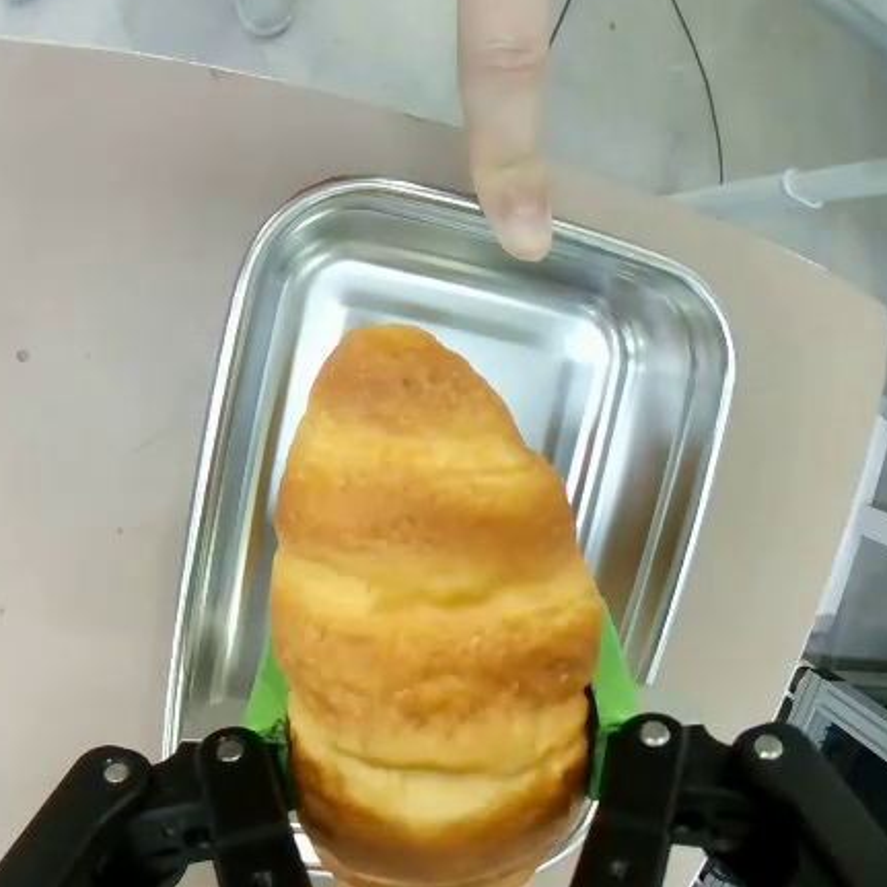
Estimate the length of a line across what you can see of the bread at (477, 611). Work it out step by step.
Physical size: about 5.1 cm
Edges: (272, 611), (599, 611)
Size in pixels = 599 - 272 = 327 px
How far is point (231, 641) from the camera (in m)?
0.219
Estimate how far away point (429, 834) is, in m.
0.099
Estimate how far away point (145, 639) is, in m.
0.223
